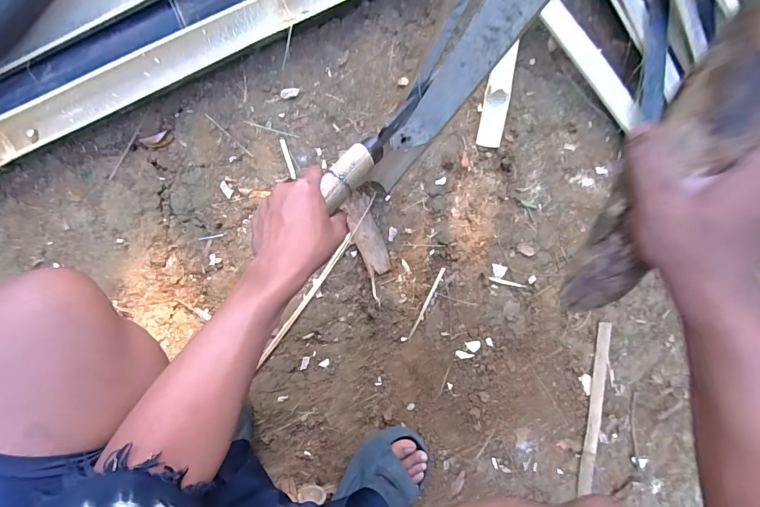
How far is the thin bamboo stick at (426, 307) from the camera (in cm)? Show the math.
Endpoints: (444, 266), (409, 340)
Real size ≈ 13.2 cm
Apparent size = √((444 − 409)² + (340 − 266)²) = 82 px
Focal length ≈ 410 px
Depth = focal length × real size / apparent size = 410 × 13.2 / 82 = 66.0 cm
